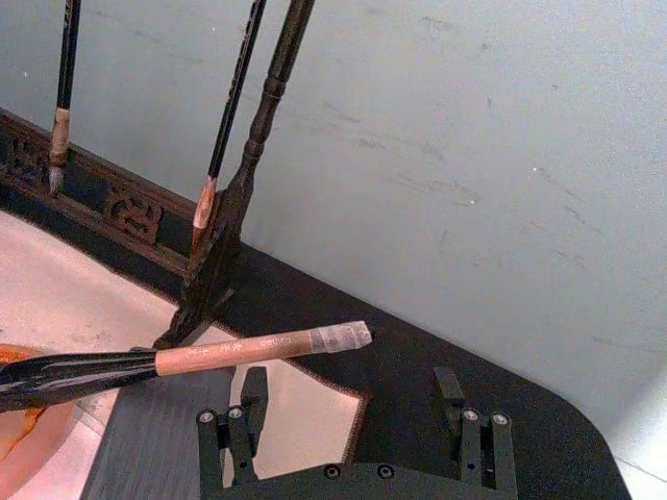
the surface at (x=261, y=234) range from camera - 49.3 centimetres
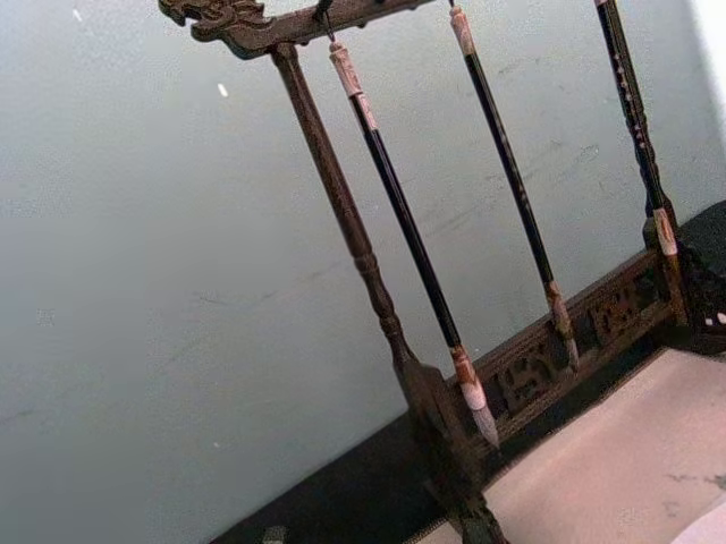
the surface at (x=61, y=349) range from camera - 35.7 centimetres
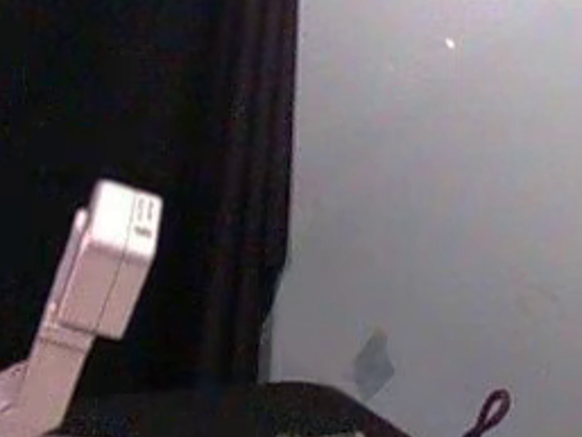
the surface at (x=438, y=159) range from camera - 83.2 centimetres
